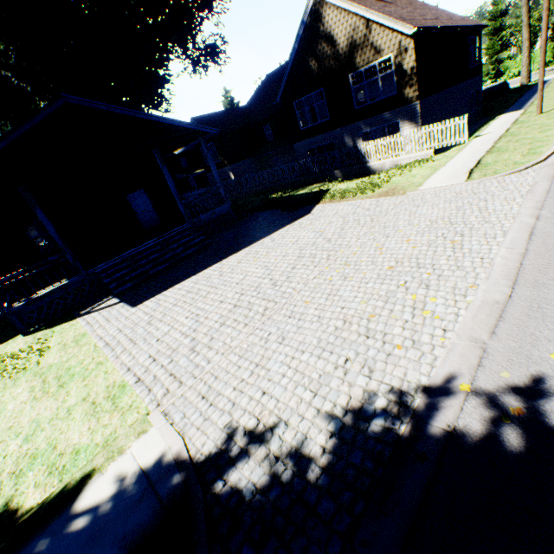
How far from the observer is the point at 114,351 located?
662 centimetres

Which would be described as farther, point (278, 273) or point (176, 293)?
point (176, 293)

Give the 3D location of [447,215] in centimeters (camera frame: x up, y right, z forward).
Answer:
(156, 437, 709)

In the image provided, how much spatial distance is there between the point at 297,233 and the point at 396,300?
583cm

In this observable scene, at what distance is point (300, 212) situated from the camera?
495 inches

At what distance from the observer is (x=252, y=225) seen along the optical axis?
13406 mm

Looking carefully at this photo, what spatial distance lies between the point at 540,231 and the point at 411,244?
7.27 feet

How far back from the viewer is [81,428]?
15.2 ft

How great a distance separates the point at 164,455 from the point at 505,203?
8.66 meters

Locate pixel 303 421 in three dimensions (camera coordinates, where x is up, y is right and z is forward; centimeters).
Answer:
(-176, 32, 337)

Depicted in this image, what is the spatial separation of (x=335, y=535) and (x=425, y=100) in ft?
70.7

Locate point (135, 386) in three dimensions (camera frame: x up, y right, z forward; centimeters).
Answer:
(-204, -263, 516)

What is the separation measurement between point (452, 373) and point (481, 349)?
0.55 m

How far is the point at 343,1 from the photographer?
628 inches

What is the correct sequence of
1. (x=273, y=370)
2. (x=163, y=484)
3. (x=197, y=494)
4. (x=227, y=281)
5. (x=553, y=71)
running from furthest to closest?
(x=553, y=71), (x=227, y=281), (x=273, y=370), (x=163, y=484), (x=197, y=494)

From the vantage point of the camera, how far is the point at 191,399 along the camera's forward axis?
436 centimetres

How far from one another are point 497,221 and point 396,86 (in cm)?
1501

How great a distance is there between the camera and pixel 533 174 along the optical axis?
25.5 ft

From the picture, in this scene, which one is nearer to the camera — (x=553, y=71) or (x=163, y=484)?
(x=163, y=484)

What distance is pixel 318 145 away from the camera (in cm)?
2225

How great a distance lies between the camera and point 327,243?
27.1 ft

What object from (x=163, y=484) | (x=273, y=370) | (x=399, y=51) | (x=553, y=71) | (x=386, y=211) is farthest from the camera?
(x=553, y=71)

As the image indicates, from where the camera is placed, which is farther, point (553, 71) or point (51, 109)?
point (553, 71)
